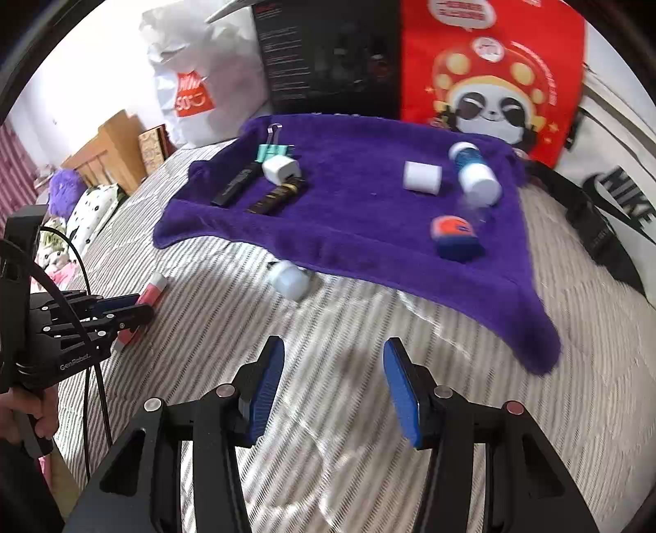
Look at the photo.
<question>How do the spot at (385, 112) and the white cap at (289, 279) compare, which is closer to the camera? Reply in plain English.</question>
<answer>The closer one is the white cap at (289, 279).</answer>
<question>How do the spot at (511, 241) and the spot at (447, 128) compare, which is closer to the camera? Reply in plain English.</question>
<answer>The closer one is the spot at (511, 241).</answer>
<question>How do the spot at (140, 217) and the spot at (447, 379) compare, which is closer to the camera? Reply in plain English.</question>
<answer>The closer one is the spot at (447, 379).</answer>
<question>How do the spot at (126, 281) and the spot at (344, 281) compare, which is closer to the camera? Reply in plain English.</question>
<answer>The closer one is the spot at (344, 281).</answer>
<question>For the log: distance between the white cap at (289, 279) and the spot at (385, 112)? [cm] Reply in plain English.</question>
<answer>Around 28.3 centimetres.</answer>
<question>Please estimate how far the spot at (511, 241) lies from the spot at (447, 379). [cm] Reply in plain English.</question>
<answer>Estimated: 11.3 centimetres.</answer>
